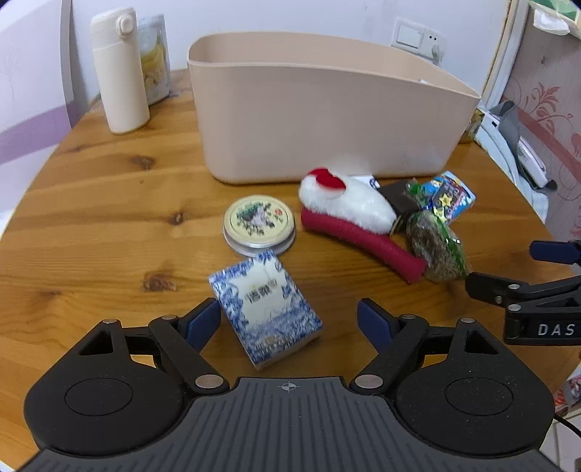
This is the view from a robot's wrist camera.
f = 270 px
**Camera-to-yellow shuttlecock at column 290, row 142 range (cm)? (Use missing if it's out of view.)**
missing

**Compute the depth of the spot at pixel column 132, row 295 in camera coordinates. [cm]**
16.8 cm.

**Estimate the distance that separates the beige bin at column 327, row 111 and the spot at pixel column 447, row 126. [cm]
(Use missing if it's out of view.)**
13.1 cm.

